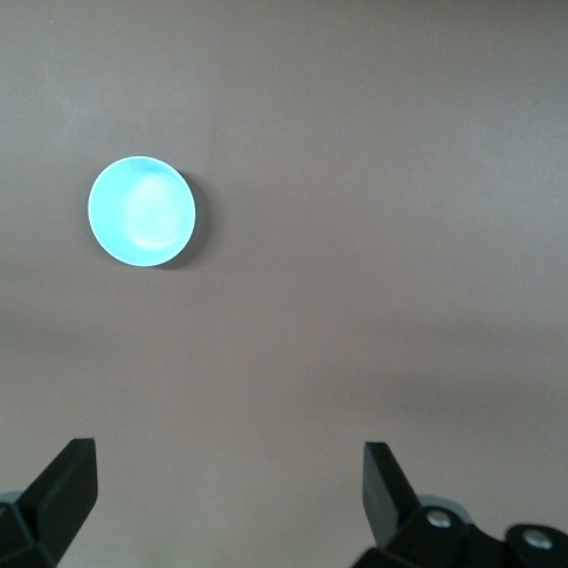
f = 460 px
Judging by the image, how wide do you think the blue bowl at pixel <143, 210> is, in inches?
5 in
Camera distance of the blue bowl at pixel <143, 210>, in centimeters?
54 cm
